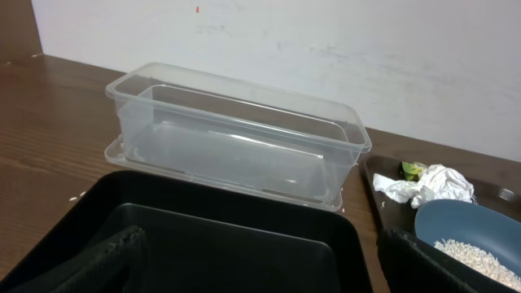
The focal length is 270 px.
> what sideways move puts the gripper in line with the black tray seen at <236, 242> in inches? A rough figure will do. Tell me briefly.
1 in left, approximately.
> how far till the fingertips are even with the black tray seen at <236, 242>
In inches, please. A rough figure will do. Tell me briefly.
Around 5 in to go.
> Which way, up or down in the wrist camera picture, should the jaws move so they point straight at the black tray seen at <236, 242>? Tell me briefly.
Down in the wrist-cam view.
